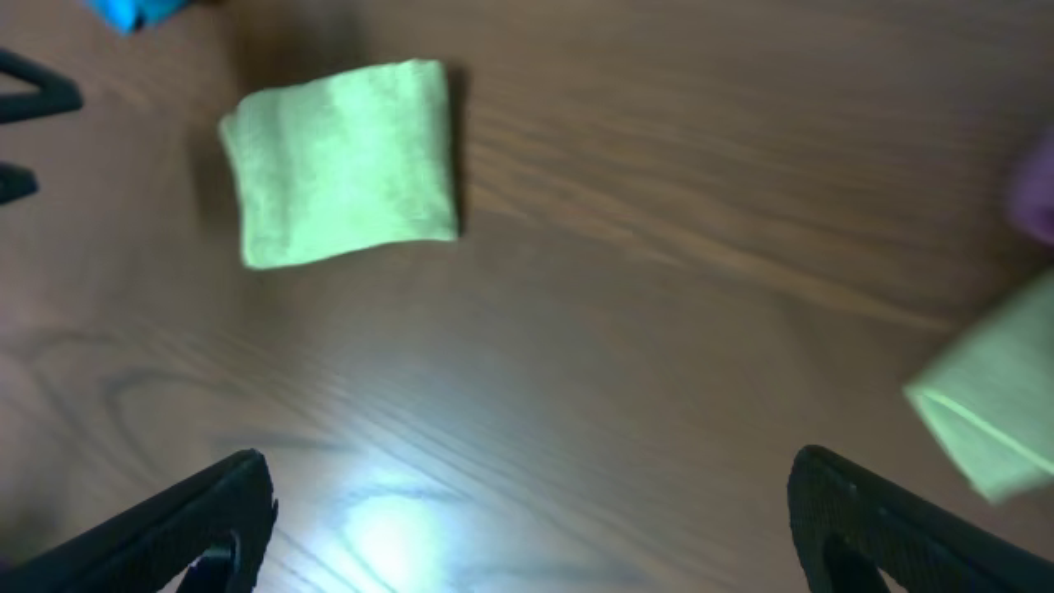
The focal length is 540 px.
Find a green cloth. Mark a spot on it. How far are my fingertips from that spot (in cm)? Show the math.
Where the fingertips would meet: pixel (521, 490), depth ≈ 9.5 cm
Green cloth: pixel (335, 140), depth ≈ 35.5 cm
Forward = object depth − fingertip depth = 35.5 − 9.5 = 26.0 cm
Right of the fingertips ≈ -12.5 cm
Down from the fingertips ≈ -13.7 cm
Straight-line distance = √(forward² + right² + down²) = √(26.0² + (-12.5)² + (-13.7)²) = 31.9 cm
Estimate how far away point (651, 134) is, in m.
0.352
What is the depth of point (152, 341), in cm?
40.0
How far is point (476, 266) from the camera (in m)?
0.359
